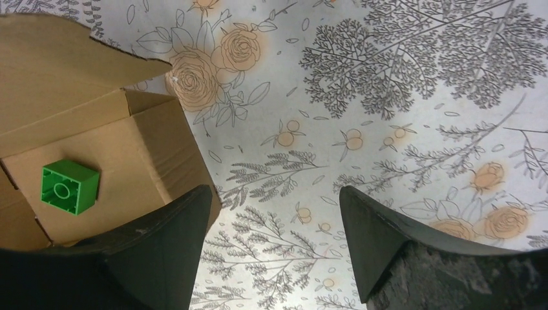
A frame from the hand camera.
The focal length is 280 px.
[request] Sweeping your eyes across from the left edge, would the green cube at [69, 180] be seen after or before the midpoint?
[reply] before
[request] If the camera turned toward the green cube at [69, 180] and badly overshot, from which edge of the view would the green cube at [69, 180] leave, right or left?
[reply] right
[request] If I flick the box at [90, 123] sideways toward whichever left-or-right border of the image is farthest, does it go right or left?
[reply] right
